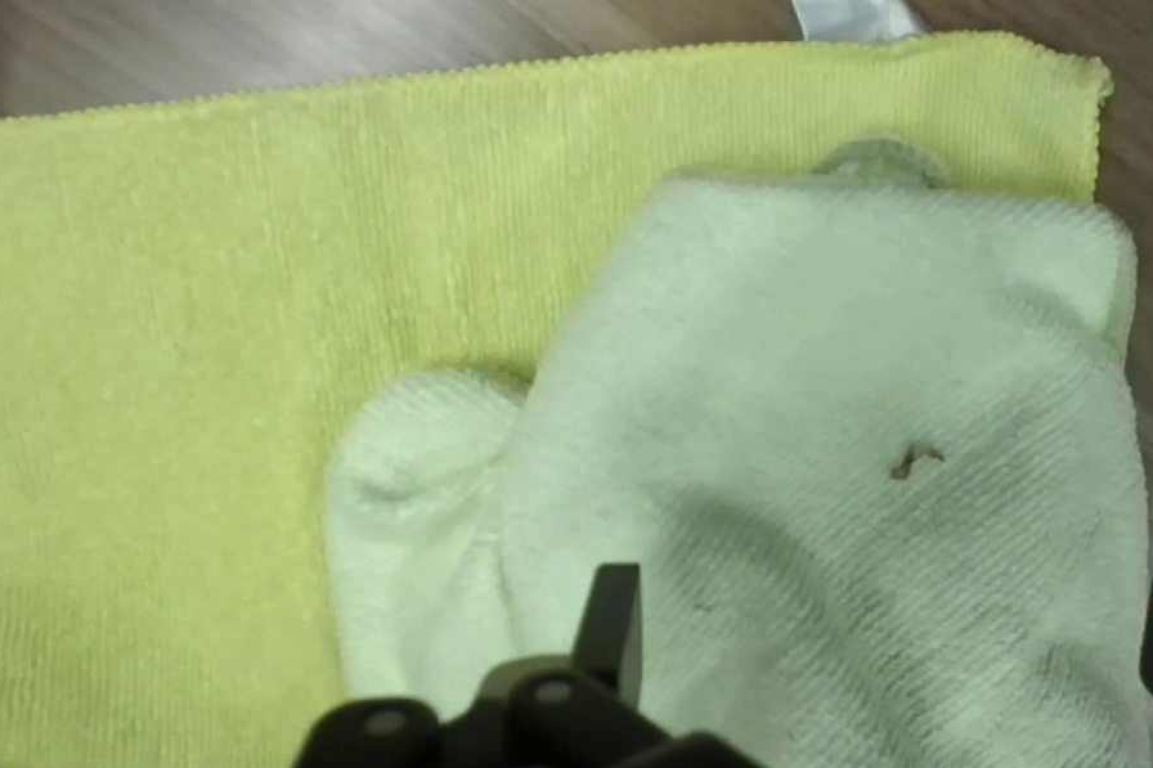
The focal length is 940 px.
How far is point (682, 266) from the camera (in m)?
0.186
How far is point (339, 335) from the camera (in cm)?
21.0
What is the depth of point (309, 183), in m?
0.204
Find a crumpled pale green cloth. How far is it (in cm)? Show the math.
Pixel: (792, 323)
Edge pixels: (326, 496), (1143, 471)
Size in the image = √((1143 − 326)² + (496 − 471)²) = 817 px
True size ≈ 18.1 cm
Depth = focal length × true size / size in the image = 940 × 18.1 / 817 = 20.8 cm
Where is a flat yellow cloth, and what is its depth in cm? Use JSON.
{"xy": [149, 387], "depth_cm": 21.0}
